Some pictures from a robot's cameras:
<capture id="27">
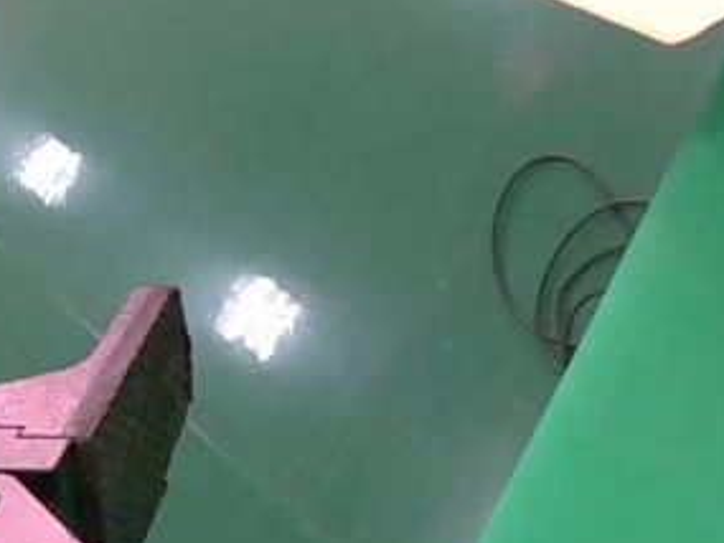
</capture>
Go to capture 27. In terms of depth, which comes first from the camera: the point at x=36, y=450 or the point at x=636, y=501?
the point at x=36, y=450
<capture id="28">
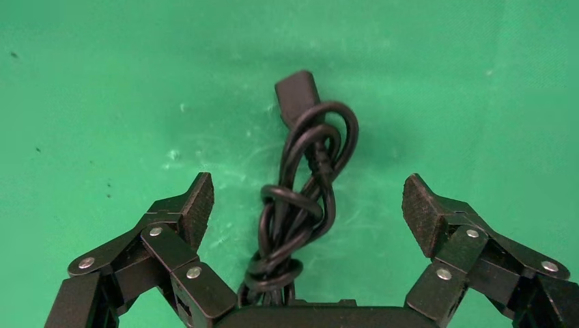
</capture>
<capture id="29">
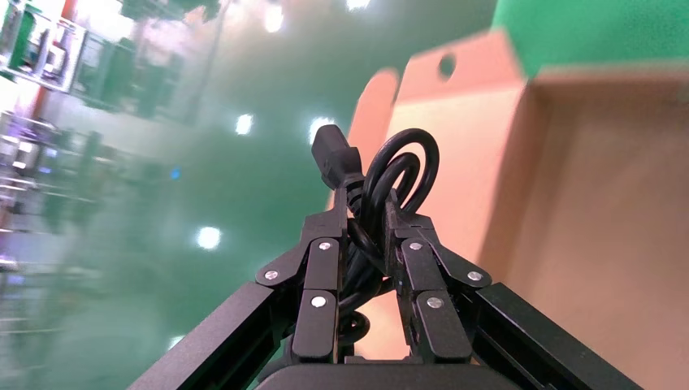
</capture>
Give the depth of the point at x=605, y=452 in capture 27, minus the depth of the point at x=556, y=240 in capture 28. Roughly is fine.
10 centimetres
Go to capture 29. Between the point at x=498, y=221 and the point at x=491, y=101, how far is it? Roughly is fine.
11 centimetres
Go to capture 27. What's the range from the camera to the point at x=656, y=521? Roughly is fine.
35 centimetres
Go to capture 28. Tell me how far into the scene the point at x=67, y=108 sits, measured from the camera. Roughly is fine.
25 centimetres
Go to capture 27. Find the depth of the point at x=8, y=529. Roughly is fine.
11 centimetres
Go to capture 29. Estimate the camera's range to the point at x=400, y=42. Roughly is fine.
48 centimetres
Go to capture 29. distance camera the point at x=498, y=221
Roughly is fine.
30 centimetres
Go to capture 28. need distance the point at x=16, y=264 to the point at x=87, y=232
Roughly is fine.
8 centimetres
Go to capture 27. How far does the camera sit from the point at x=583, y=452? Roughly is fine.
38 centimetres
